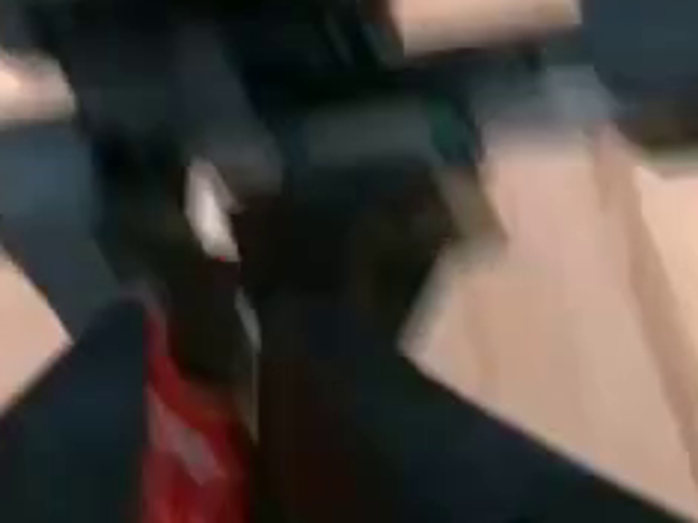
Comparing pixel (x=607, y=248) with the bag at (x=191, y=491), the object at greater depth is pixel (x=607, y=248).
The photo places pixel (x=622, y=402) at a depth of 282 millimeters.
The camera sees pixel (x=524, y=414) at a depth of 280 millimeters.
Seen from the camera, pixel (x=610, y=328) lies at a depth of 293 millimeters.
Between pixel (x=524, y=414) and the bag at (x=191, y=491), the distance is 147 millimeters.
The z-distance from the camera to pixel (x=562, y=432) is 277 millimeters.
